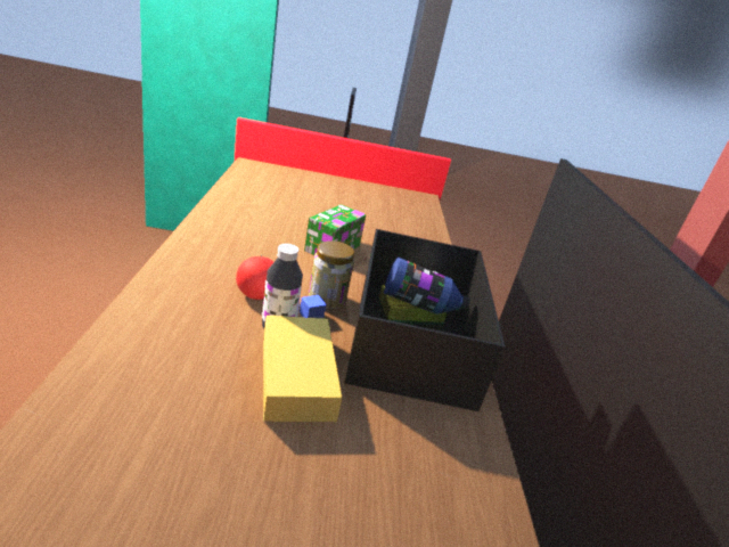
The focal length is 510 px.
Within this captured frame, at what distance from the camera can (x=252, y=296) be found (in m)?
0.85

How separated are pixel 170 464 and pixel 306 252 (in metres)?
0.57

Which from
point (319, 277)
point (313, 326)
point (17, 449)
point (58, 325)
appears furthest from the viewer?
point (58, 325)

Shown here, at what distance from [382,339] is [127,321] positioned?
0.39m

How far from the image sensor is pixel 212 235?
1053 millimetres

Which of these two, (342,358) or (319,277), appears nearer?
(342,358)

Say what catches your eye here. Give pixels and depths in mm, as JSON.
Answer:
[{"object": "bottle", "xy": [424, 288], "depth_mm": 831}, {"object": "box", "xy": [335, 228], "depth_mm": 1008}]

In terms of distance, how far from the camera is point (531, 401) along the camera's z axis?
4.628 feet

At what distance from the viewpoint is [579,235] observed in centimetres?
130.3

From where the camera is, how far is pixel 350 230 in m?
1.06

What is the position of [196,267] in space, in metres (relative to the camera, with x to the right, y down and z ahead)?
(-0.310, -0.012, 0.933)

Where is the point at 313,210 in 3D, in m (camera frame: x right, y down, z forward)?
(-0.127, -0.159, 1.268)

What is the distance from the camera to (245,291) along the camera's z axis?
2.782 ft

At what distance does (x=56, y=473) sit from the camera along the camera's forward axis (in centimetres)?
53.0

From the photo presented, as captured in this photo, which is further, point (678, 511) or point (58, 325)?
point (58, 325)

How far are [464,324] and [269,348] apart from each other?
38.8cm

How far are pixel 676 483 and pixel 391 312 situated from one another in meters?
0.54

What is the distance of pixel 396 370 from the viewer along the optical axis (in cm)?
71.3
